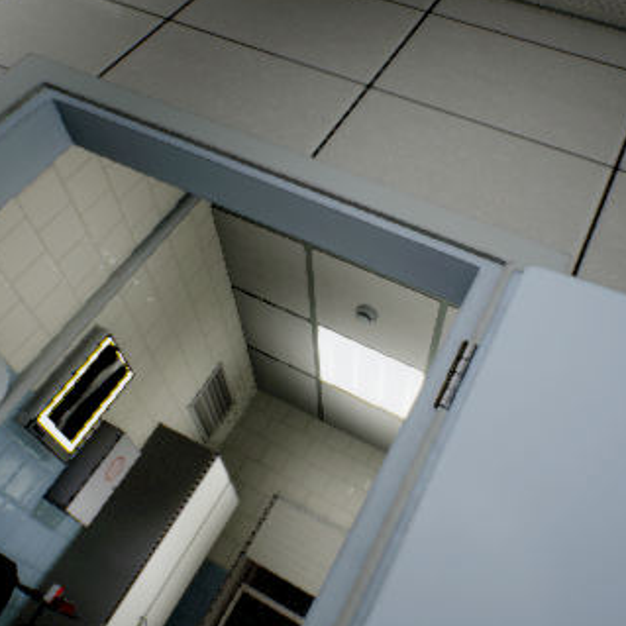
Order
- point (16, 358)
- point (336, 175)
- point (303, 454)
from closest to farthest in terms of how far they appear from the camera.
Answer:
point (336, 175), point (16, 358), point (303, 454)

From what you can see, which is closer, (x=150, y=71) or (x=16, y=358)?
(x=150, y=71)

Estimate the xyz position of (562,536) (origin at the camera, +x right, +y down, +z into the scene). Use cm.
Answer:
(45, 40, 113)

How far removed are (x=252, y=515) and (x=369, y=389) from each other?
1.86 meters

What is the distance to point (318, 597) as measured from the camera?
1212mm

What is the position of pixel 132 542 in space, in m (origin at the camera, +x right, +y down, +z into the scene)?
(-1.27, 1.63, 4.66)

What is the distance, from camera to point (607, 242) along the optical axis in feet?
5.38

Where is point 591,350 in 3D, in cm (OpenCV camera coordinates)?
(61, 8, 133)

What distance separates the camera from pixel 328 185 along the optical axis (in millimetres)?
1758

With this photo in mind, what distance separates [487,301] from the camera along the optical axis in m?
1.55

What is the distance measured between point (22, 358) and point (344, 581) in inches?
109

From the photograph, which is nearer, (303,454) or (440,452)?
(440,452)

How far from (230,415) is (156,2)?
15.7 feet

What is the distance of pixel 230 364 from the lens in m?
6.02

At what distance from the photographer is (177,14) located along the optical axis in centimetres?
229

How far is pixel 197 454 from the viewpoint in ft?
16.4

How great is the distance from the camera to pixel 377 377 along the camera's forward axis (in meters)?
5.27

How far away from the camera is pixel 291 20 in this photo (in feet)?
7.37

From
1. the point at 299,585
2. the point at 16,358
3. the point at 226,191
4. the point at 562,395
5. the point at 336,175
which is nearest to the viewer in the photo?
the point at 562,395

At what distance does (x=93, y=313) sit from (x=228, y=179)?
216 cm

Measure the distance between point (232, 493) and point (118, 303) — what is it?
2397mm

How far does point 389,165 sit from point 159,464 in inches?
149

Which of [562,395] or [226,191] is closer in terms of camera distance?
[562,395]
